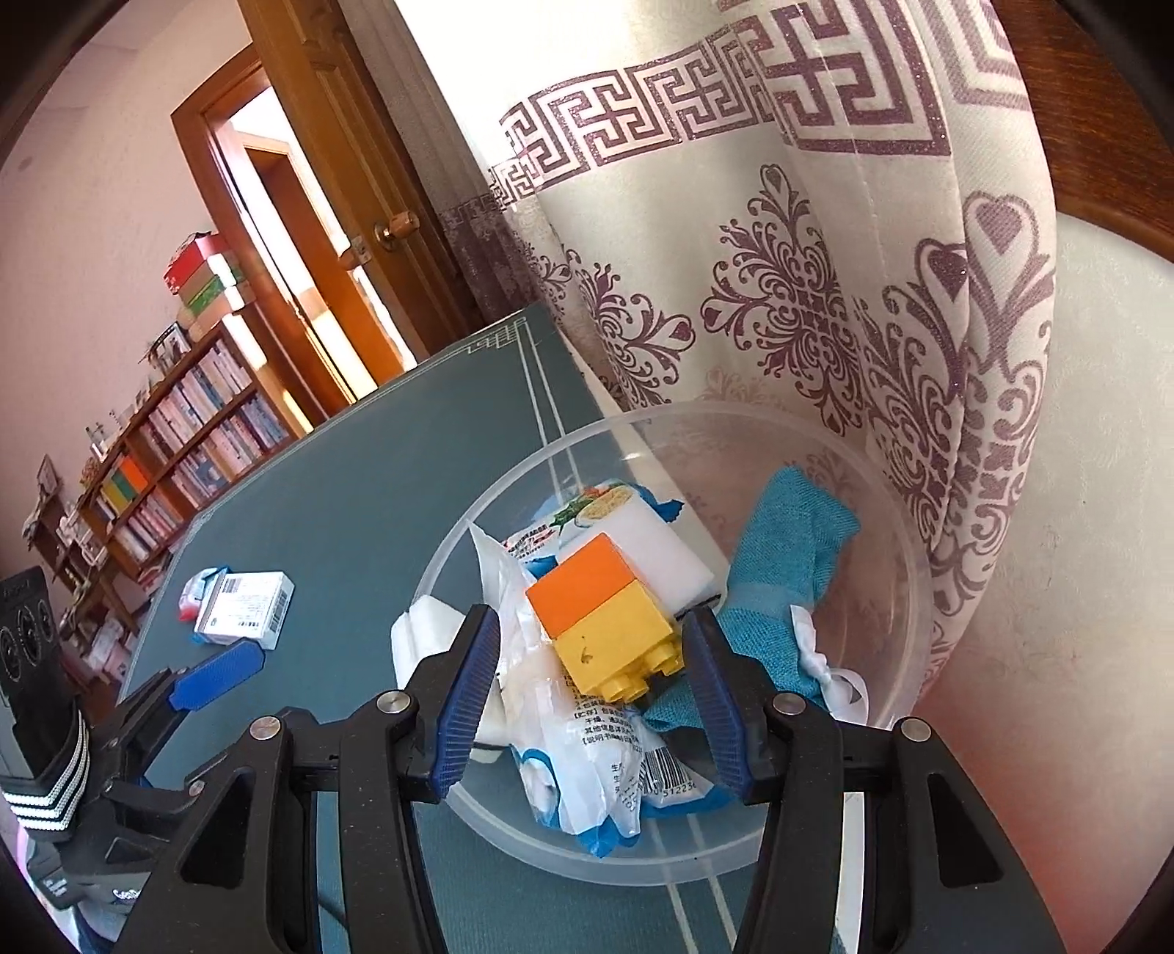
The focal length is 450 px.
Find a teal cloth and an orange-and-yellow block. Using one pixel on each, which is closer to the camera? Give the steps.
Teal cloth: at (797, 531), depth: about 14.9 cm
Orange-and-yellow block: at (613, 637), depth: about 12.0 cm
Depths: 12.0 < 14.9
Answer: orange-and-yellow block
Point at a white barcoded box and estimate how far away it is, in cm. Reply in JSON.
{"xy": [242, 604], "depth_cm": 28.9}
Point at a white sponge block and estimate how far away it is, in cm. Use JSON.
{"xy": [674, 574], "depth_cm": 15.9}
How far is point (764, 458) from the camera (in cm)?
22.2
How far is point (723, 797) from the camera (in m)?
0.13
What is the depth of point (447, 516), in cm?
31.1
